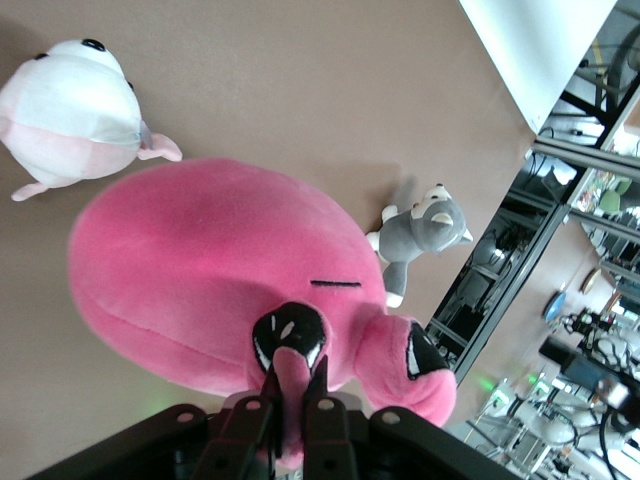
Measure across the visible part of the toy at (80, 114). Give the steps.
Physical size ≈ 10.3 cm
Edge pixels: (62, 42), (97, 177)
Apparent size = √((97 - 62)² + (177 - 42)²) = 139 px
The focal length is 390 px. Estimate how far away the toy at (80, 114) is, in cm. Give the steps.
Depth = focal length × physical size / apparent size = 390 × 10.3 / 139 = 28.9 cm
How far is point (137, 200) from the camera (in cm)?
19.9
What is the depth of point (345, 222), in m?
0.236
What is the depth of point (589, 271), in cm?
233.0
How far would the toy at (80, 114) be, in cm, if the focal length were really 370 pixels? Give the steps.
Depth = focal length × physical size / apparent size = 370 × 10.3 / 139 = 27.4 cm
